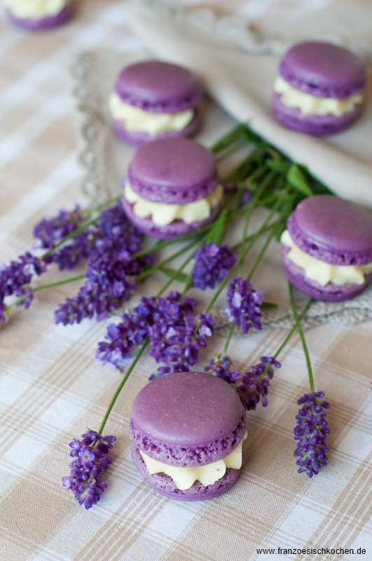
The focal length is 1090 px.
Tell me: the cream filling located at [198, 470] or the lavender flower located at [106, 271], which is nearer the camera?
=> cream filling
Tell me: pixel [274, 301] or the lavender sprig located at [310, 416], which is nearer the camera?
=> lavender sprig located at [310, 416]
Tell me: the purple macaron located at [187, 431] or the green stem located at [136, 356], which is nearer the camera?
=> purple macaron
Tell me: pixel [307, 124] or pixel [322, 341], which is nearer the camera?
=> pixel [322, 341]
